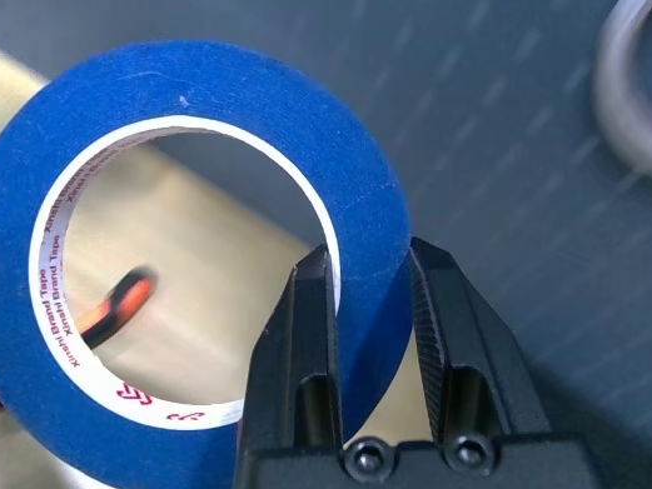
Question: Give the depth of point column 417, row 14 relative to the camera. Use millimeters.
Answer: 253 mm

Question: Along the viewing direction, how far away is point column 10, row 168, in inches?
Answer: 4.7 in

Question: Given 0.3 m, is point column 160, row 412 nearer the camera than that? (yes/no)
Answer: yes

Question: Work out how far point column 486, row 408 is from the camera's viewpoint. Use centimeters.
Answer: 8.2 cm

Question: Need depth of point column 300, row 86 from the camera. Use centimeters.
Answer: 11.7 cm

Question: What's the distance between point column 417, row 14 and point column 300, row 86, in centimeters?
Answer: 16.8 cm

